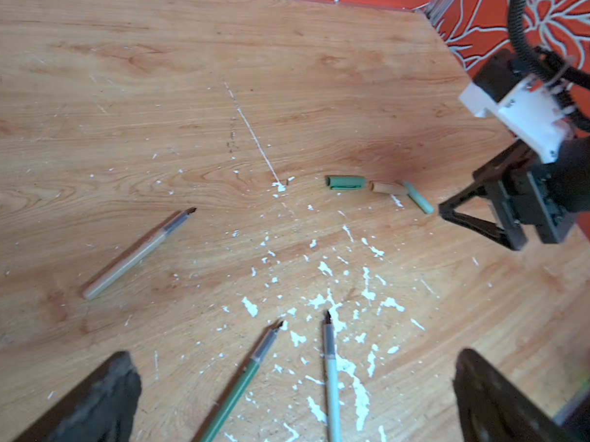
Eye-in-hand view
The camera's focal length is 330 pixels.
**The pale mint pen located at (334, 423) is the target. How far do I shift sideways and vertically to align?
a) 0.04 m to the right, 0.23 m down
b) 0.04 m to the left, 0.23 m down
c) 0.04 m to the right, 0.23 m up
d) 0.04 m to the left, 0.23 m up**
a) 0.04 m to the right, 0.23 m down

**Check whether the dark green pen located at (265, 344) sits less than 0.3 m away from the jaw tips.
a) Yes
b) No**
a) Yes

**Along the gripper's forward direction, how far do the fingertips have left to the pale mint pen located at (334, 423)?
a) 0.06 m
b) 0.20 m
c) 0.35 m
d) 0.11 m**
d) 0.11 m

